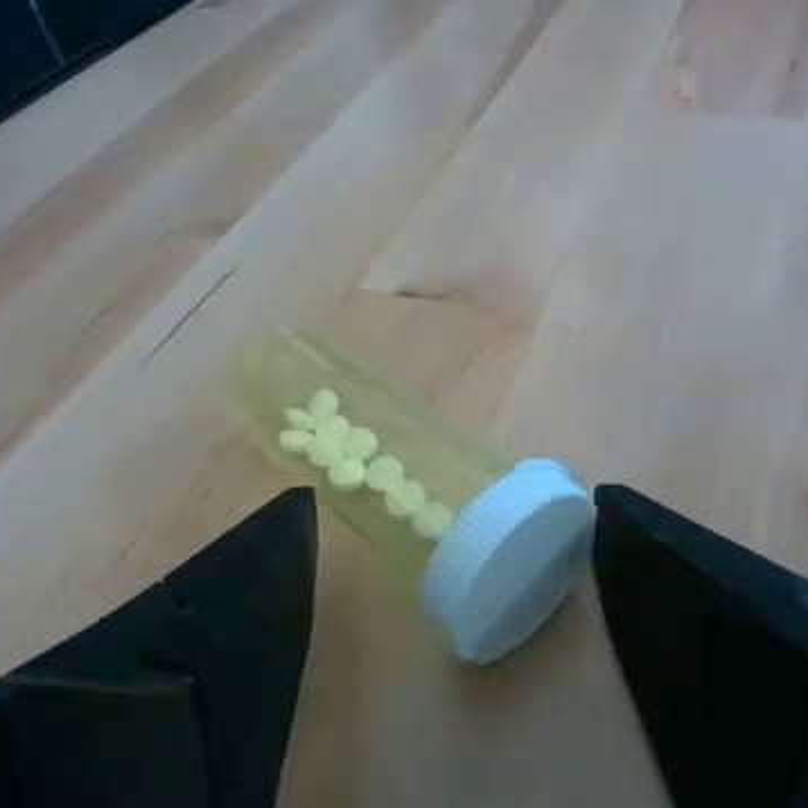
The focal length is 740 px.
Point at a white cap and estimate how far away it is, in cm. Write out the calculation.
Pixel: (499, 578)
Opposite edges: (443, 626), (581, 487)
Apparent size = √((581 − 443)² + (626 − 487)²) = 196 px
Actual size ≈ 2.7 cm
Depth = focal length × actual size ÷ apparent size = 740 × 2.7 ÷ 196 = 10.2 cm
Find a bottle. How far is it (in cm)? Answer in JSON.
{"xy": [475, 520], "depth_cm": 10.0}
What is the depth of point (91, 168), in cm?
25.4
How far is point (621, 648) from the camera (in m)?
0.096
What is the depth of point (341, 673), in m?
0.114
